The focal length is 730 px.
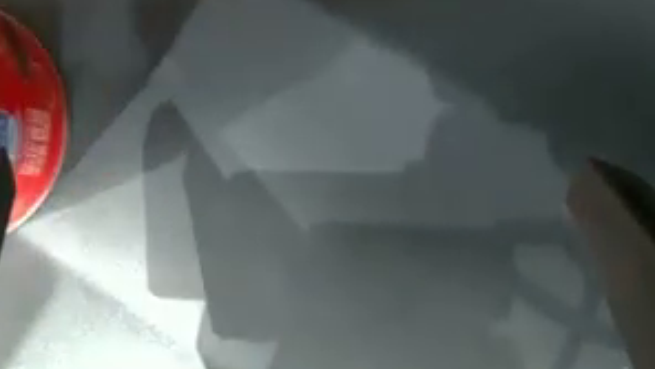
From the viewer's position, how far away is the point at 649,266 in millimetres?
107

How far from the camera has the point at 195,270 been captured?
0.661 ft

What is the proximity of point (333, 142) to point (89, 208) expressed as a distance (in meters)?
0.07

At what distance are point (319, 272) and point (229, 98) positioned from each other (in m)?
0.06

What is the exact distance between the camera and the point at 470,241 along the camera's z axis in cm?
20.5

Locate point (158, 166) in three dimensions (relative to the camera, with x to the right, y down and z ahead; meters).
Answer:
(-0.049, -0.005, 0.205)

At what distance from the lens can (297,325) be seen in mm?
201

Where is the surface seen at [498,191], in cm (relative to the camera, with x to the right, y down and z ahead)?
(4.7, 0.2, 20.7)

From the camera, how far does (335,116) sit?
208mm

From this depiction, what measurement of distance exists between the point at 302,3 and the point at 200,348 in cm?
10.3

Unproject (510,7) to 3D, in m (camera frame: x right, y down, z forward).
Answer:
(0.051, -0.050, 0.213)

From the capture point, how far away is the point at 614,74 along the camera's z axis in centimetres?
21.2

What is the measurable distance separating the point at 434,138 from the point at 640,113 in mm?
57

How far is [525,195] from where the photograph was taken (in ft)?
0.68

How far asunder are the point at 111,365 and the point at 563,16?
0.16m

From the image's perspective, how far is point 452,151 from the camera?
208mm

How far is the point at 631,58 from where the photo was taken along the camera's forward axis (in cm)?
21.3

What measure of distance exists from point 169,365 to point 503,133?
114mm
